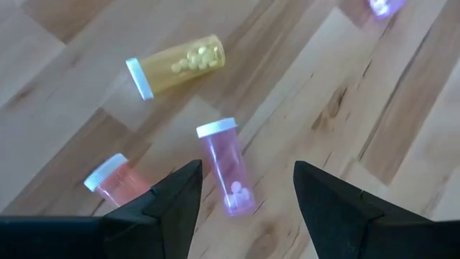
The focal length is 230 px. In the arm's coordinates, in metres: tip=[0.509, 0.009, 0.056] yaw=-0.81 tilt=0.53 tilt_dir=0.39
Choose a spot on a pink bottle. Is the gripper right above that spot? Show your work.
Pink bottle: at (229, 167)
Going straight down, the gripper lands at: (229, 169)
Offset right in the picture ≈ 0.000 m
Offset up in the picture ≈ 0.001 m
Picture right, in the arm's axes = (cos(yaw), sin(yaw)) = (cos(-0.81), sin(-0.81)) = (0.689, -0.724)
Picture up, in the arm's axes = (-sin(yaw), cos(yaw)) = (0.724, 0.689)
Move = offset right · picture right + offset up · picture up = 0.000 · (0.689, -0.724) + 0.001 · (0.724, 0.689) = (0.001, 0.001) m
Target = tip + move = (0.509, 0.009) + (0.001, 0.001) = (0.510, 0.010) m
Distance to move = √(0.001² + 0.001²) = 0.001 m
Lined up (within 0.02 m)? 0.001 < 0.02, so yes
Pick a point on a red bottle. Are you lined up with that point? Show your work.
Red bottle: at (115, 182)
Going straight down, the gripper lands at: (229, 169)
Offset right in the picture ≈ -0.077 m
Offset up in the picture ≈ -0.008 m
Picture right, in the arm's axes = (cos(yaw), sin(yaw)) = (cos(-0.81), sin(-0.81)) = (0.689, -0.724)
Picture up, in the arm's axes = (-sin(yaw), cos(yaw)) = (0.724, 0.689)
Move = offset right · picture right + offset up · picture up = -0.077 · (0.689, -0.724) + (-0.008) · (0.724, 0.689) = (-0.059, 0.050) m
Target = tip + move = (0.509, 0.009) + (-0.059, 0.050) = (0.450, 0.059) m
Distance to move = √((-0.059)² + 0.050²) = 0.077 m
Lined up (within 0.02 m)? 0.077 ≥ 0.02, so no
